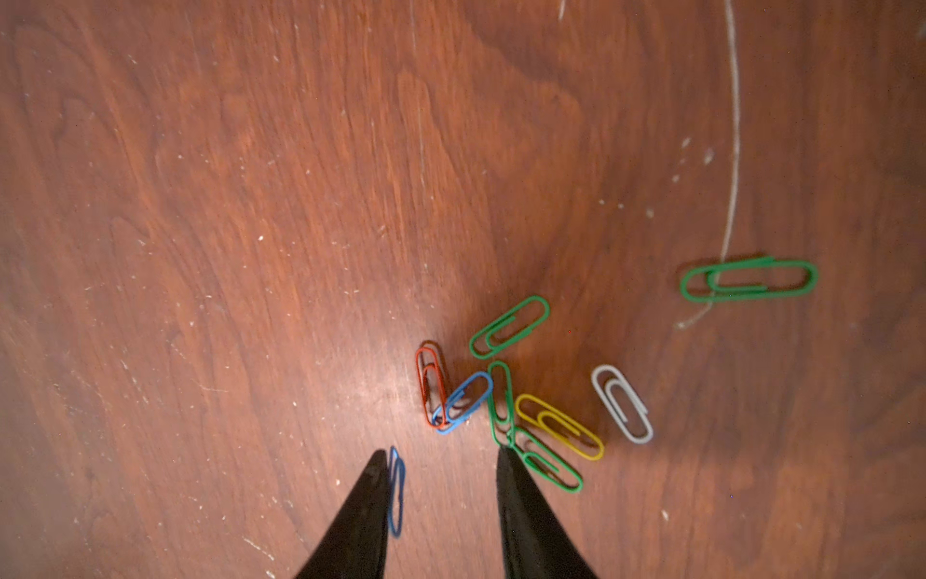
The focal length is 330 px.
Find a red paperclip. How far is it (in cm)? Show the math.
Position in the image: (422, 366)
Edges: (425, 346), (440, 429)
Size in pixels = √((440 - 425)² + (429 - 346)²) = 84 px
True size ≈ 2.9 cm
Distance from the camera = focal length · true size / size in pixels = 330 · 2.9 / 84 = 11.4 cm
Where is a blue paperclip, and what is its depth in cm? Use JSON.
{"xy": [455, 396], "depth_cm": 11.0}
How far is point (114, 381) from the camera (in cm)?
16.1
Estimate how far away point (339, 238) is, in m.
0.109
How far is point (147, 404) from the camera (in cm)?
15.8
